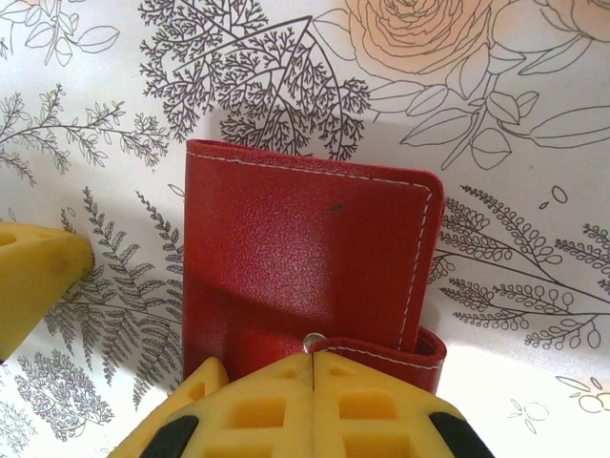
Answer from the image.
The holder at (305, 248) is at a depth of 10 cm.
Of point (132, 426) and point (0, 251), the more remote from the camera is point (132, 426).
In the real scene, point (458, 215) and the holder at (305, 248) are separated by 4 cm, point to point.
The depth at point (492, 145) is 9 cm.
Point (458, 215) lies at roughly 10 cm from the camera.
The camera is separated from point (465, 81) by 9 cm.
From the viewpoint of this photo, point (407, 43) is 9 cm away.
By my estimate, point (486, 358) is 10 cm from the camera.
